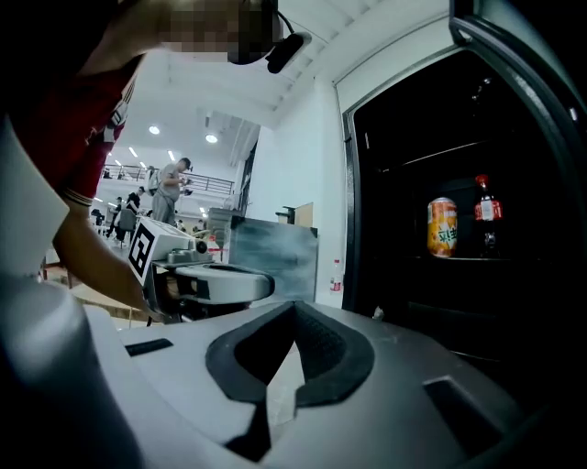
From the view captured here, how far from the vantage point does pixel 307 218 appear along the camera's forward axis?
1018 mm

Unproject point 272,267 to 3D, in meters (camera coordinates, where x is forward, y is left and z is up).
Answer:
(0.703, 0.109, -0.190)

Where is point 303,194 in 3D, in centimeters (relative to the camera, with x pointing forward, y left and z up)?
(114.2, -7.9, 31.4)

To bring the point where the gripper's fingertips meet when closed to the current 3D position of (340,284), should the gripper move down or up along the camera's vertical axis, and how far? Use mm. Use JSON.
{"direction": "down", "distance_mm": 280}

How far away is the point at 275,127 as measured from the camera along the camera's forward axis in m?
2.077

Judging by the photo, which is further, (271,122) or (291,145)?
(271,122)

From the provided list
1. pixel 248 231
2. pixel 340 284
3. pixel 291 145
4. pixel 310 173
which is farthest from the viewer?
pixel 291 145

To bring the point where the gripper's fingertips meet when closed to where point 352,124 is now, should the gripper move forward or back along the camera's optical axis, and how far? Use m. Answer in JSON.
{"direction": "forward", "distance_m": 0.181}

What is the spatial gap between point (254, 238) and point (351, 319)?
63.6 centimetres

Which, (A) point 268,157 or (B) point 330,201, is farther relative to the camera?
(A) point 268,157

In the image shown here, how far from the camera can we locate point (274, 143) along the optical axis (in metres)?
2.000

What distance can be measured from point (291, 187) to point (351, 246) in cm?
118.5

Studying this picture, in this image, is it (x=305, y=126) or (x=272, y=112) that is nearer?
(x=305, y=126)

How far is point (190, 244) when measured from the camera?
170mm

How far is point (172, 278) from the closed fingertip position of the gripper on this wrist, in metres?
0.133

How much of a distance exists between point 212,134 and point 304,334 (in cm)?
585.0

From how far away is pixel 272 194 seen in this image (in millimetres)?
1737

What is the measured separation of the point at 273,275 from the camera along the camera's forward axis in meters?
0.701

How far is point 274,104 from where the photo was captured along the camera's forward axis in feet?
5.991

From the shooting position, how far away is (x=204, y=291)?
11.7 cm

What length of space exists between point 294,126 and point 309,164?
0.818 m

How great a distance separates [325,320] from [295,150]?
1598mm

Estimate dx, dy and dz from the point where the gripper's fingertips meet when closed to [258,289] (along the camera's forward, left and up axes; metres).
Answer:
(0.017, 0.027, -0.002)

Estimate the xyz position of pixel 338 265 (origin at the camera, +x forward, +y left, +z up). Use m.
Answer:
(0.853, -0.291, -0.217)

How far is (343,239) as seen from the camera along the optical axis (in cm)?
99.4

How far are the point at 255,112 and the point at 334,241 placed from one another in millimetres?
2470

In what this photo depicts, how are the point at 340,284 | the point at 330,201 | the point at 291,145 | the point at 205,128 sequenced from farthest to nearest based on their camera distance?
1. the point at 205,128
2. the point at 291,145
3. the point at 330,201
4. the point at 340,284
